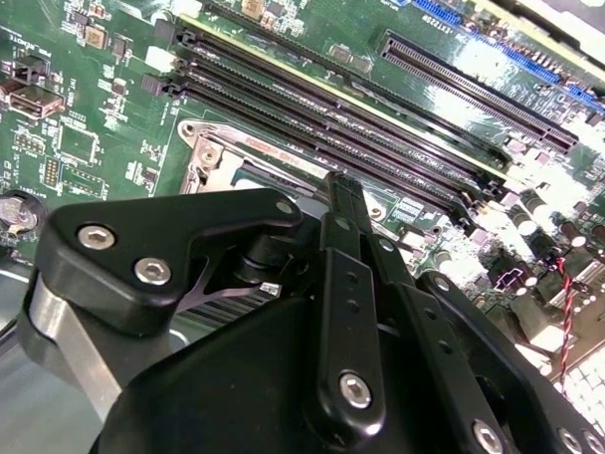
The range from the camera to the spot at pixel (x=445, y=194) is 18.1 cm.
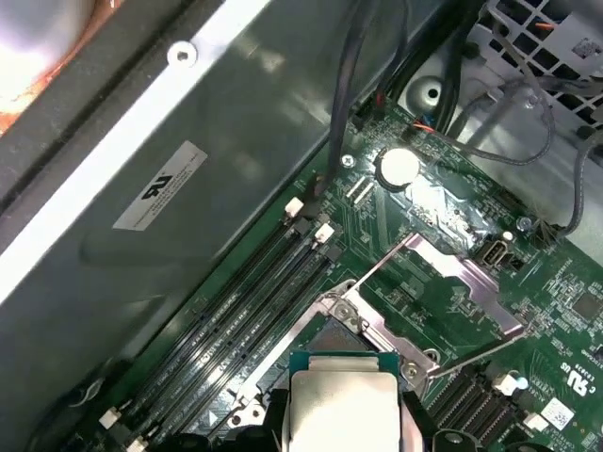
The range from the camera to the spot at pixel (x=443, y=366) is 19.6 cm.
